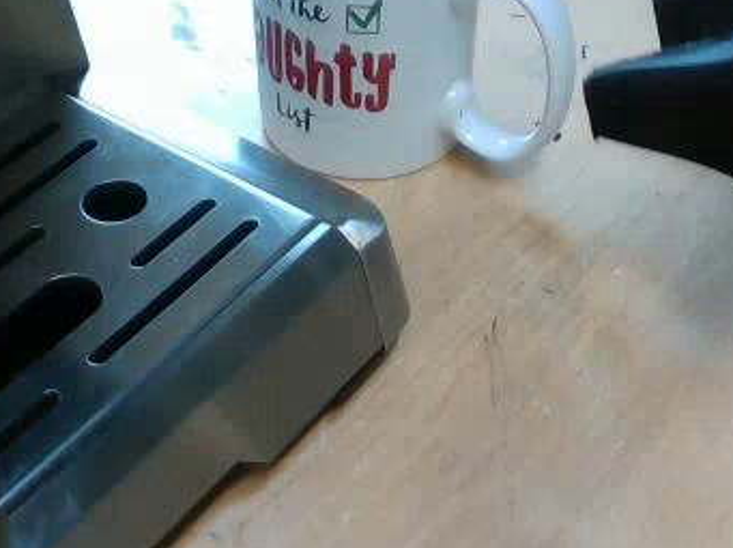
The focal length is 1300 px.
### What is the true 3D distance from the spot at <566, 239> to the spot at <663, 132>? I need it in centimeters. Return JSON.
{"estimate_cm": 9}

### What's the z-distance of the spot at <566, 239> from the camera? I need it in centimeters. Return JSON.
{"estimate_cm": 45}

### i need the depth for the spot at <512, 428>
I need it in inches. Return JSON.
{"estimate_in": 15}

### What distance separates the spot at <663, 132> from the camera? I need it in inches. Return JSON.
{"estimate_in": 14}

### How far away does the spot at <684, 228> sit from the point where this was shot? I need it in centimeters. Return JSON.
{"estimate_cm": 46}

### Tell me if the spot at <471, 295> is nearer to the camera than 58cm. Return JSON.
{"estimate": true}

